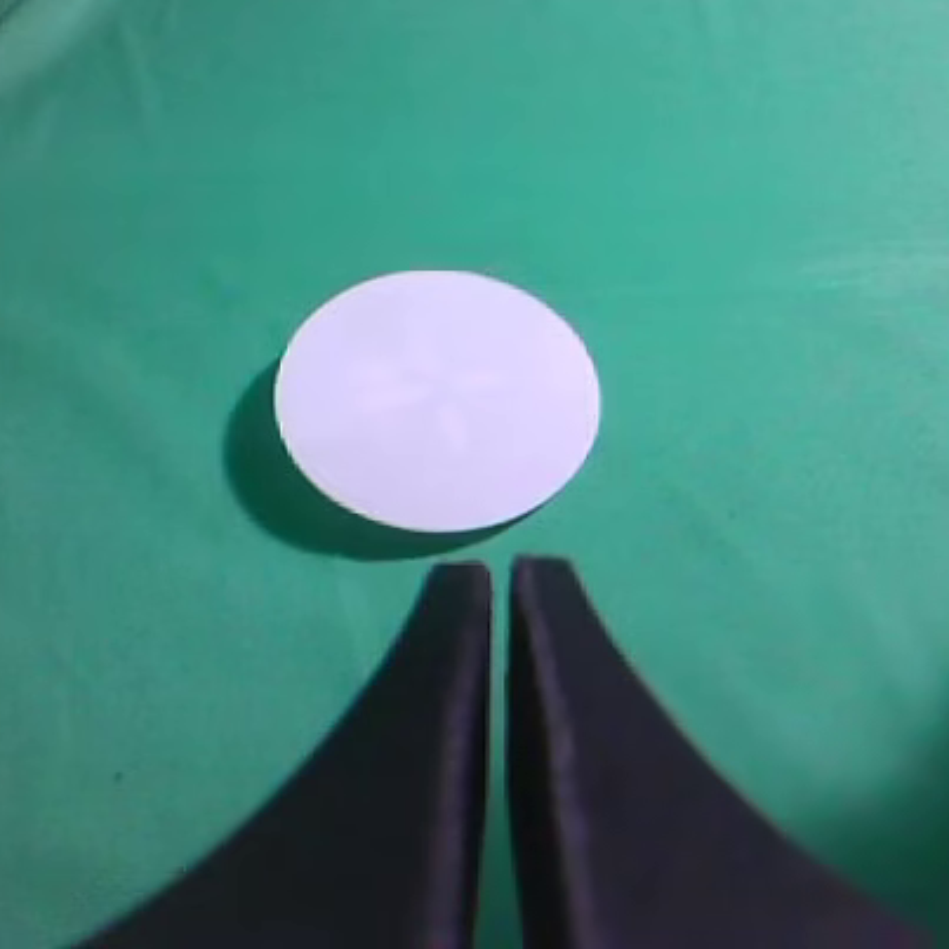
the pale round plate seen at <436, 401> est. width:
11.8cm
